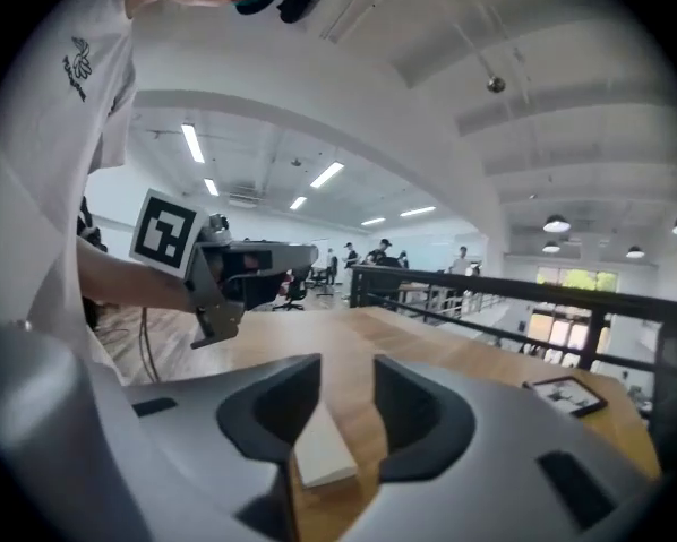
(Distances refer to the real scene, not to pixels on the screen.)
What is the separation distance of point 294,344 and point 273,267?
1.428 ft

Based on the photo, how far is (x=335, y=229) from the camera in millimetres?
6366

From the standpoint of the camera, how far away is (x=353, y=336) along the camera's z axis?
25.55 inches

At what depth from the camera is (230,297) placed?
6.68 inches

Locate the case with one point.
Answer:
(322,449)

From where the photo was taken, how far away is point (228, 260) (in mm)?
153

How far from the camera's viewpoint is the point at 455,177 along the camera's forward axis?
225.7 centimetres

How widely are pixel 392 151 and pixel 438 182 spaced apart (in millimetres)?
953

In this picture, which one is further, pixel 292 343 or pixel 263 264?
pixel 292 343

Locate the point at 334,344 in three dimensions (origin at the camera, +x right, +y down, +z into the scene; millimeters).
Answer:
(-14, 251, 557)

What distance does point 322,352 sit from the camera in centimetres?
49.1

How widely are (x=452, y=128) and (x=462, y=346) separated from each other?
11.555 feet

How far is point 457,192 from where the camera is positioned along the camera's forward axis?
232.9 centimetres

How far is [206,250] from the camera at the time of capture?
133 millimetres

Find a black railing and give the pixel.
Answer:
[519,297]

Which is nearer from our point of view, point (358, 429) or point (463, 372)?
point (358, 429)

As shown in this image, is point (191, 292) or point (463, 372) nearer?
point (191, 292)

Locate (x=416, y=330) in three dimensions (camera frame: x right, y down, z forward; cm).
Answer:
(37.4, 29.2, 76.0)

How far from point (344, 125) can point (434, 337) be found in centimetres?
173.3
